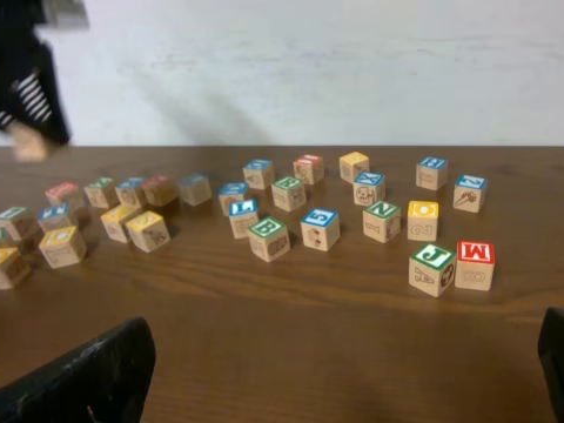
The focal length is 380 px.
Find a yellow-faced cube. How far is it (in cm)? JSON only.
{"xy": [424, 209], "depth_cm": 39.2}
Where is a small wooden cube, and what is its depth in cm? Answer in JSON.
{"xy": [431, 260], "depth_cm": 32.4}
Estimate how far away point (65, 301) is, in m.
0.36
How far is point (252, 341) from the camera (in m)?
0.30
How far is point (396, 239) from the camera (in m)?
0.40
